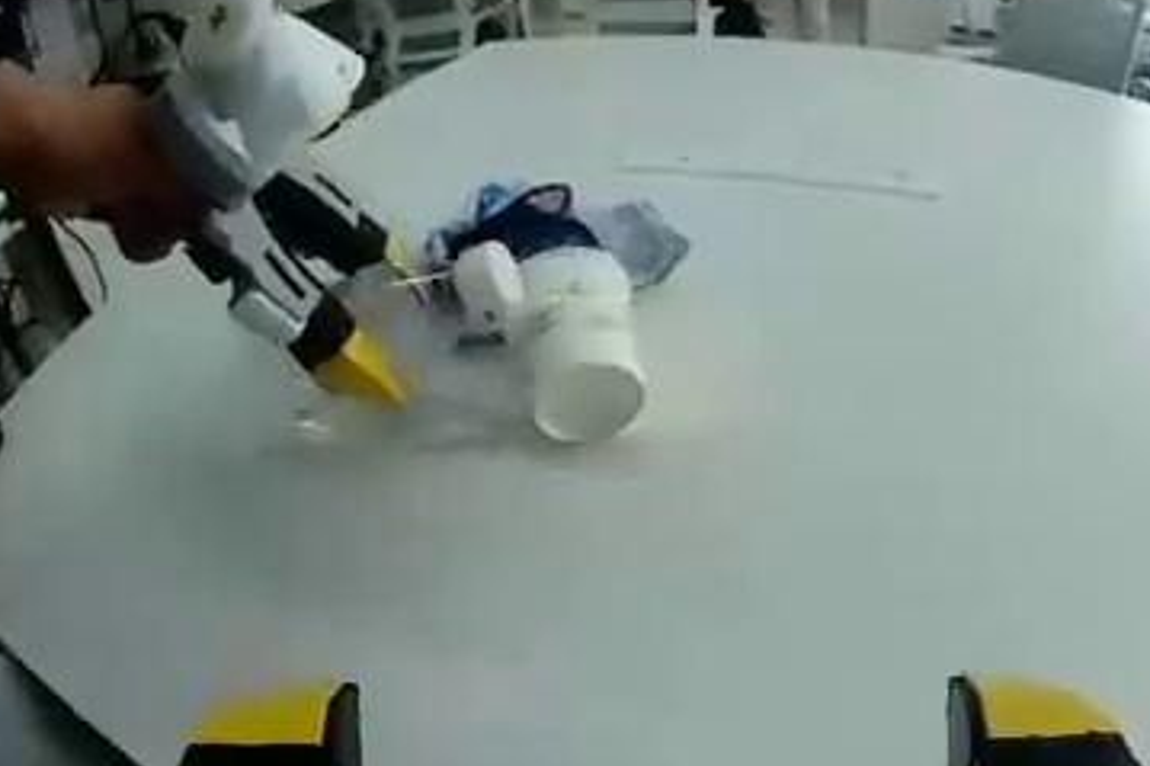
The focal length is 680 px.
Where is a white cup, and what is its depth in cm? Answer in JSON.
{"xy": [578, 341], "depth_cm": 30.3}
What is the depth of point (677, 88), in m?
0.783
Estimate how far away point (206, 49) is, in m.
0.177
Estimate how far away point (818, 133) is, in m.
0.639
